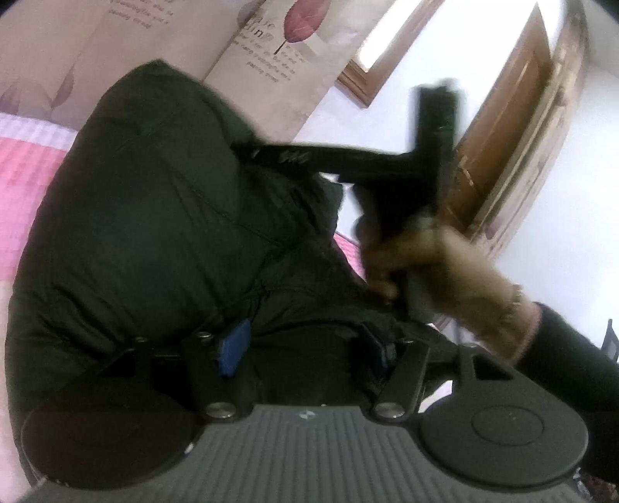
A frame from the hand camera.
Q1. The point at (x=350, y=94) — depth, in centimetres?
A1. ~60.1 centimetres.

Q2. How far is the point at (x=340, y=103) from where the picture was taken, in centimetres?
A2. ~60.4 centimetres.

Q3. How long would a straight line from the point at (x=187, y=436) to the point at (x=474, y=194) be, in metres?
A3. ~1.432 metres.

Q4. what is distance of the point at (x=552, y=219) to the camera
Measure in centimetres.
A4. ~116.8 centimetres.

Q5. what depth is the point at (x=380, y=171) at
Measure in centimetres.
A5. ~18.1 centimetres.

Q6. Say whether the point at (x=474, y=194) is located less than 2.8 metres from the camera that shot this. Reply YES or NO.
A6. YES.

